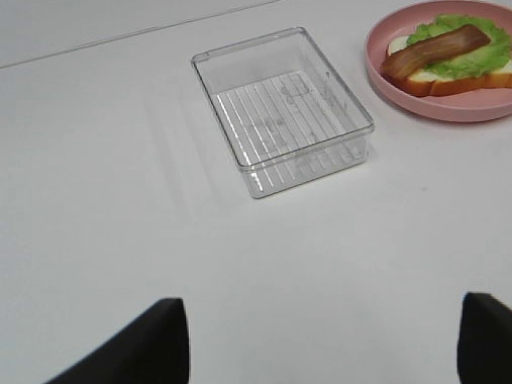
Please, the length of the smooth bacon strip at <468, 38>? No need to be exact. 12 centimeters
